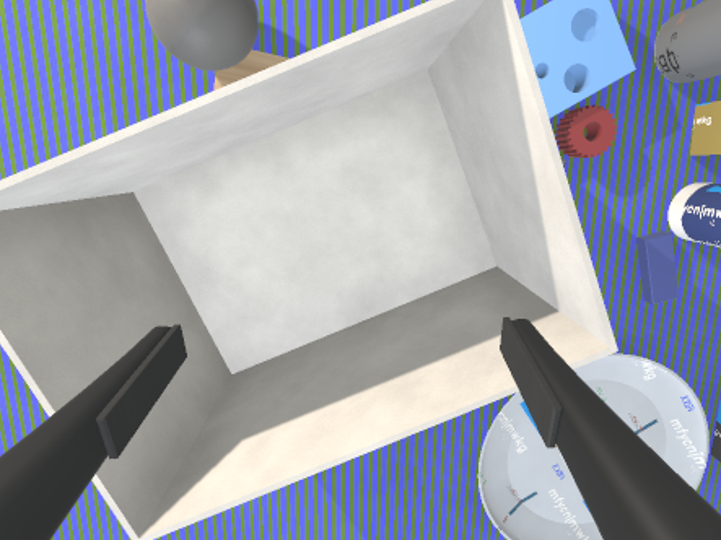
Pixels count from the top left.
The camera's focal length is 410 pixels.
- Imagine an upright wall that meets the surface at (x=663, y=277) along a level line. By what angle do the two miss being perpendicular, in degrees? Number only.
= 0
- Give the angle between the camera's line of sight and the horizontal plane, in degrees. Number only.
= 75
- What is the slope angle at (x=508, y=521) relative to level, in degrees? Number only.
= 25
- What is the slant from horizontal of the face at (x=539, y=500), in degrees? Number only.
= 0
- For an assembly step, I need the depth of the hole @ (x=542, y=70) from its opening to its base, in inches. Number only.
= 0.8
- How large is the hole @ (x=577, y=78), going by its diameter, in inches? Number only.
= 0.8
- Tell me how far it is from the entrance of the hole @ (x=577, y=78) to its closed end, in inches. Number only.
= 0.8
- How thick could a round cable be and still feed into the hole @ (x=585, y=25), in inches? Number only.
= 0.9
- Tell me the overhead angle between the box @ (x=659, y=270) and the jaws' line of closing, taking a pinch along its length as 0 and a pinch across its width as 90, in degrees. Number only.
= 77
